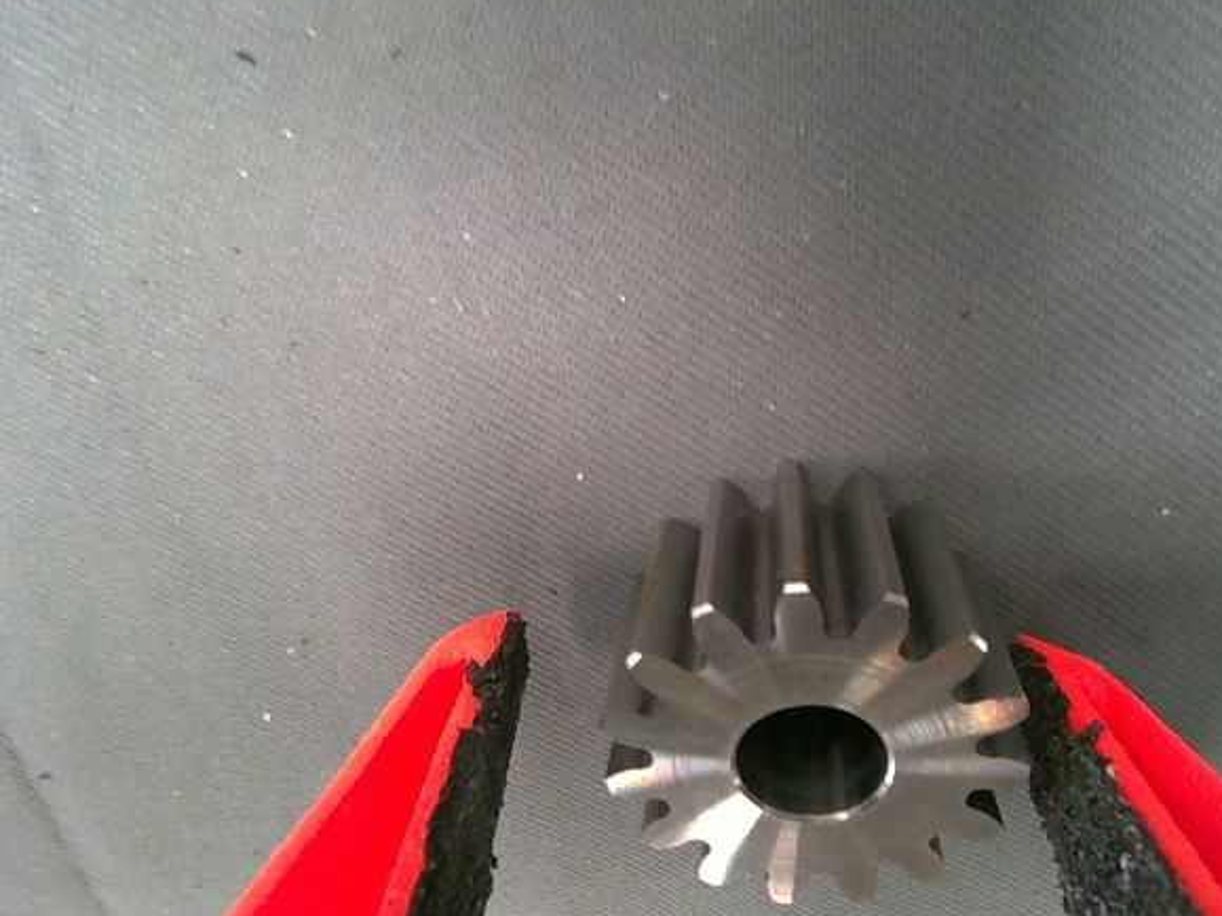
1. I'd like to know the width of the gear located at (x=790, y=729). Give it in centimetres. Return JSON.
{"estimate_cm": 4.0}
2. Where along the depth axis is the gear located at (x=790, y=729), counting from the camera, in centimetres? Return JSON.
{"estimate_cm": 8.8}
